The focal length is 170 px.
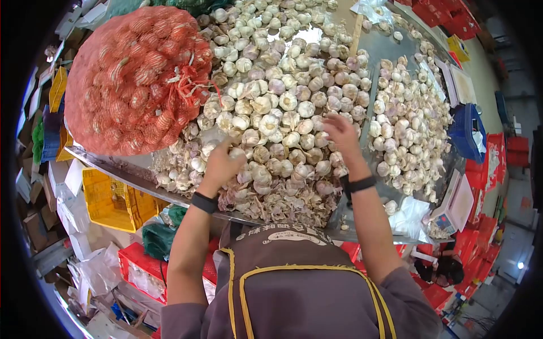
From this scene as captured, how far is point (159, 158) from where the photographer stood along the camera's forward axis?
1.606ft

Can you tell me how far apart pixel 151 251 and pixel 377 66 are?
2.228 m

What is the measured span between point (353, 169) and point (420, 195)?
0.644 metres

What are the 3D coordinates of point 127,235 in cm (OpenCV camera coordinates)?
(-184.0, 78.2, 134.1)

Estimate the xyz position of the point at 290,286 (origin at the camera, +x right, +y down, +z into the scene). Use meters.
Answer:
(0.011, 0.144, 0.181)

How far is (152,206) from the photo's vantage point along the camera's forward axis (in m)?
0.948

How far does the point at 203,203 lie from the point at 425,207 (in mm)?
949

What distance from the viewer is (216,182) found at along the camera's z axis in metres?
0.352

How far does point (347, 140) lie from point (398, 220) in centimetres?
51.6

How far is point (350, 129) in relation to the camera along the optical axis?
0.387 metres

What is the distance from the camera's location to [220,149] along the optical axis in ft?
1.268

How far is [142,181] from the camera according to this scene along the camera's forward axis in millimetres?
475

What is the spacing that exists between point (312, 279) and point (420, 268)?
2.410 metres

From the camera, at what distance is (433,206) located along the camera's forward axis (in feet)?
2.162

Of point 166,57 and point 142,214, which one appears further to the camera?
point 142,214

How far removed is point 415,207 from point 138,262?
250.4 cm

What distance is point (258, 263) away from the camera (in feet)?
0.716

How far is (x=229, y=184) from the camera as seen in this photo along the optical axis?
49.6cm

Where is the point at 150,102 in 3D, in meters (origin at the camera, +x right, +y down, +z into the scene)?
(-0.292, -0.151, 0.284)
